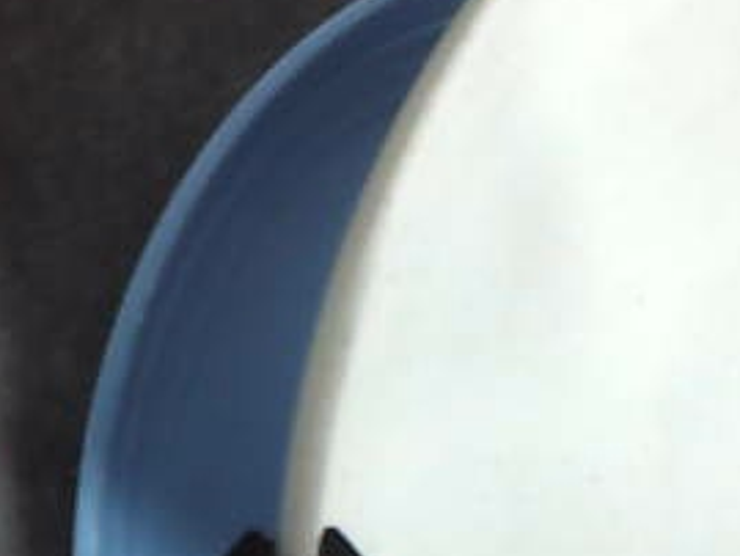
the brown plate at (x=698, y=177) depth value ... Not in view
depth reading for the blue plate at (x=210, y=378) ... 8 inches
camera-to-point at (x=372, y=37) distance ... 8 inches
